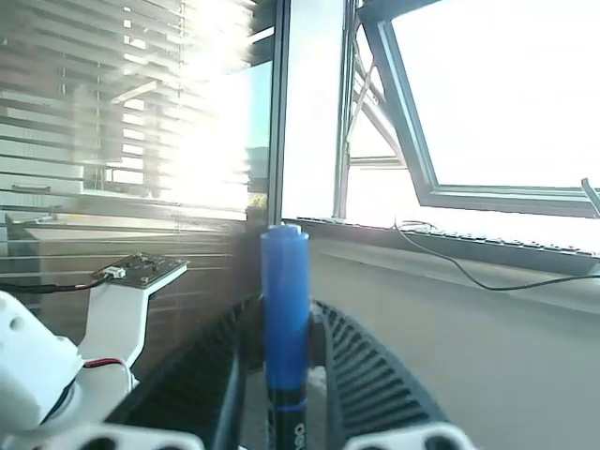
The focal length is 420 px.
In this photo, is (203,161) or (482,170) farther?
(482,170)

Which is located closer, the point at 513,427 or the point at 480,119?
the point at 513,427

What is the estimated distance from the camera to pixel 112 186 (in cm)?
60.9

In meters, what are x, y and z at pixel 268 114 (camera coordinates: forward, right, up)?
(0.748, -0.077, 0.196)

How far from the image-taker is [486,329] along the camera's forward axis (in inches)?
19.03

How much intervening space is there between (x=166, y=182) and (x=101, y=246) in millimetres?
130

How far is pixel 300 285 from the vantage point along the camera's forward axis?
11.8 cm

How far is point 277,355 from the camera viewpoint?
0.118m

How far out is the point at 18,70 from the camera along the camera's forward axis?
21.67 inches

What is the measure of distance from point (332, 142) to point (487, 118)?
1.019 feet

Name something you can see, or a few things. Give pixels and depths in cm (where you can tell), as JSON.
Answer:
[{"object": "pale sill", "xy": [422, 264], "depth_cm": 51.2}, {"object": "thin cable", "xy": [490, 288]}, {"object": "window", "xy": [496, 93]}]

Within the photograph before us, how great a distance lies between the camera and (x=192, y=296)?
69.4cm

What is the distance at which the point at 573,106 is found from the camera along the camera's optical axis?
0.725m

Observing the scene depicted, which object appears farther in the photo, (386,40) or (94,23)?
(386,40)

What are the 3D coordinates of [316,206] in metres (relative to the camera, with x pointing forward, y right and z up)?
(0.773, 0.008, 0.035)

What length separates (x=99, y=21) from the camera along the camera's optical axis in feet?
1.989

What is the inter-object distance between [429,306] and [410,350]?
7.1cm

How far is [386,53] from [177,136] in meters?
0.475
